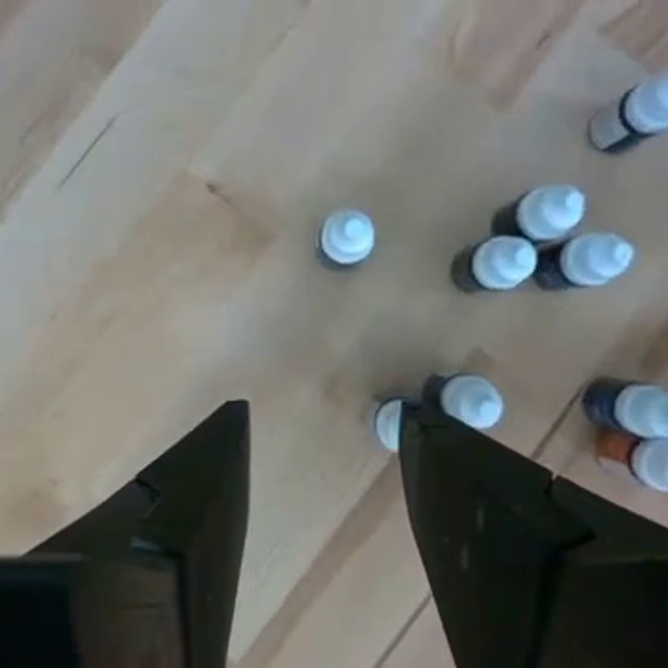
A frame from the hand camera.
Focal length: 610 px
the small bottle seen at (585, 260) offset left or right (centimetres): 9 to the right
gripper advance to level with the small bottle seen at (585, 260) (centimetres): 10
